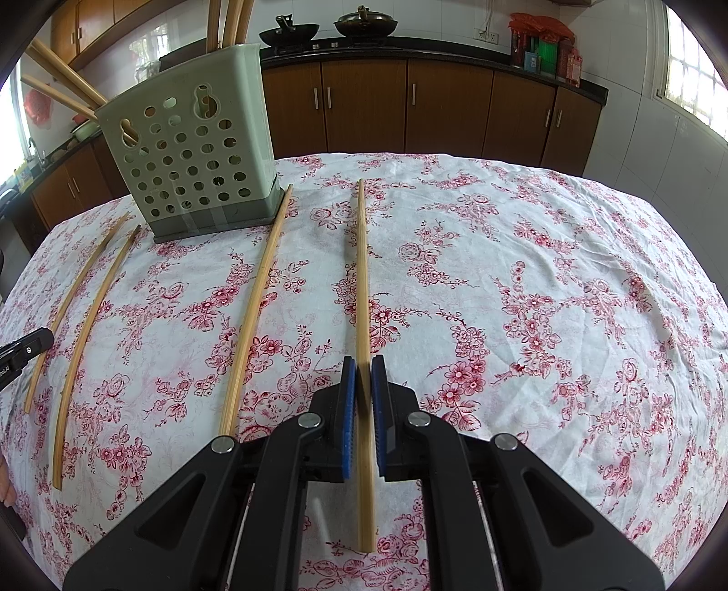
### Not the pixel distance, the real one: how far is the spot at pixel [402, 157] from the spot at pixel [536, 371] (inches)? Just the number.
10.4

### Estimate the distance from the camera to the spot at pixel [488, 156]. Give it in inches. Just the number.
48.7

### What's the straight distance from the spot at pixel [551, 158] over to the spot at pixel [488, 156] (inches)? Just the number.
16.2

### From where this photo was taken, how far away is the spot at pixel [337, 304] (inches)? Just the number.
6.2

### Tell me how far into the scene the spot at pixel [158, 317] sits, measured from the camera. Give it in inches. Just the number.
6.0

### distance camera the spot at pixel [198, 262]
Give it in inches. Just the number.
7.3

